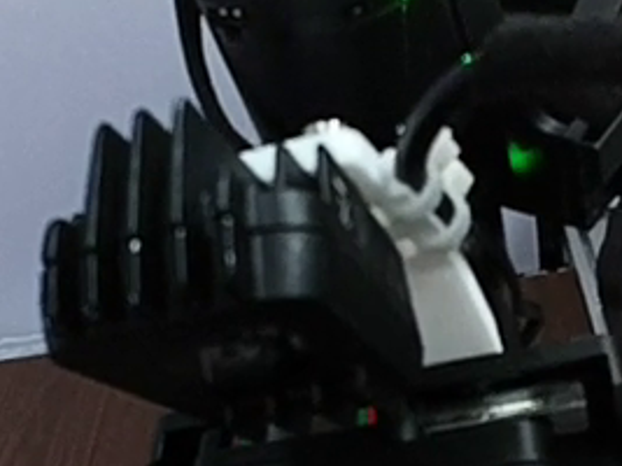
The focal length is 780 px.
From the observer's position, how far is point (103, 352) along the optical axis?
83 mm

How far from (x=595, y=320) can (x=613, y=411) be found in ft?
1.484

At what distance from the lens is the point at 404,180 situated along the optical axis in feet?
0.342

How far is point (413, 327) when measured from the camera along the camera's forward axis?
105mm

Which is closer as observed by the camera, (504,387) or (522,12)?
(504,387)

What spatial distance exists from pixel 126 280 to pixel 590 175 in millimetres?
168

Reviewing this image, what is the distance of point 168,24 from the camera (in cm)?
59.8

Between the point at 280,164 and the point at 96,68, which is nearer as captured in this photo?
the point at 280,164

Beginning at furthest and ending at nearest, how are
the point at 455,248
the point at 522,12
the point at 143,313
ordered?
the point at 522,12 > the point at 455,248 > the point at 143,313

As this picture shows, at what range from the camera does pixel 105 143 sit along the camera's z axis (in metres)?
0.082

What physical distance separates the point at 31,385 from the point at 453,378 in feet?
2.053

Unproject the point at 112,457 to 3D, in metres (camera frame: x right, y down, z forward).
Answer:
(-0.156, 0.171, 0.580)

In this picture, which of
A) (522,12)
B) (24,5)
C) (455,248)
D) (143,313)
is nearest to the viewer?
(143,313)

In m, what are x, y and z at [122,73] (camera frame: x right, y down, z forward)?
(-0.154, -0.132, 0.624)

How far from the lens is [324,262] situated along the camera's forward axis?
76 millimetres

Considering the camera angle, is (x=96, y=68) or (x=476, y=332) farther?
(x=96, y=68)

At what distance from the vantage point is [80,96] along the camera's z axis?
0.639 metres

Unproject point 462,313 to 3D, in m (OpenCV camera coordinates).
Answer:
(0.027, 0.014, 0.138)

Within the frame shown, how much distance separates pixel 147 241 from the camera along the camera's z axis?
0.077 metres

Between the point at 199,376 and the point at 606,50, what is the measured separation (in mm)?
58

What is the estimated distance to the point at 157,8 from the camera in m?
0.591
